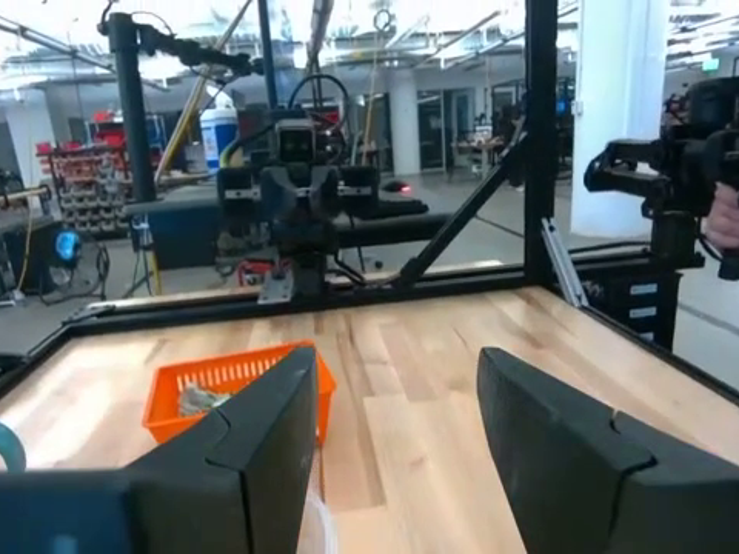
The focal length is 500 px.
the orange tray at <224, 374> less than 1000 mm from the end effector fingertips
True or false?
True.
